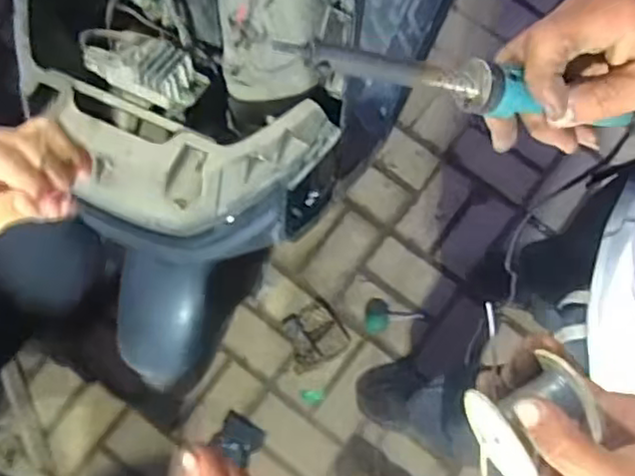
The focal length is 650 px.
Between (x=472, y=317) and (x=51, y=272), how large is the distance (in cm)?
75.0

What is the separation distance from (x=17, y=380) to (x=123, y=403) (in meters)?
0.204

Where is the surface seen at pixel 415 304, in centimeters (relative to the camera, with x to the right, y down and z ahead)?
(20.1, 13.4, 132.5)

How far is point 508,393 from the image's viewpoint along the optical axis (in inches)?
13.87

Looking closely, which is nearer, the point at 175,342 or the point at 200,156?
the point at 200,156

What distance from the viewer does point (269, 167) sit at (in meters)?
0.666

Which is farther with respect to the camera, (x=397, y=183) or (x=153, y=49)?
(x=397, y=183)

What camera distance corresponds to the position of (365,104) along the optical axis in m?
1.021

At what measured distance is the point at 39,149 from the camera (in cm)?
50.2

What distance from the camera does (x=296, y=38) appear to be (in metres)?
0.586

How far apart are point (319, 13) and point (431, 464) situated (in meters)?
0.963

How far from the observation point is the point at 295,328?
1.323 metres

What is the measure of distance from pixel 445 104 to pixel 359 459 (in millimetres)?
745

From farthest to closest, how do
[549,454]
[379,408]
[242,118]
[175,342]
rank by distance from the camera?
[379,408] > [175,342] > [242,118] > [549,454]

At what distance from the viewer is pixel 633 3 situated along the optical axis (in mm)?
306

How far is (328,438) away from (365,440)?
0.242 feet

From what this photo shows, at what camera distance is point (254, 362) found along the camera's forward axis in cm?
133.6

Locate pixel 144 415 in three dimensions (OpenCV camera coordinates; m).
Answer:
(-0.334, 0.344, 1.336)

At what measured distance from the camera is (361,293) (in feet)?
4.398

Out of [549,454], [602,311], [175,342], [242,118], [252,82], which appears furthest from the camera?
[175,342]

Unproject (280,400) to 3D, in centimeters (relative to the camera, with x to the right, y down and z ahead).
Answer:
(-7.1, 31.9, 132.8)

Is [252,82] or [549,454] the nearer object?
[549,454]

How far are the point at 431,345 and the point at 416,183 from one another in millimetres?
333
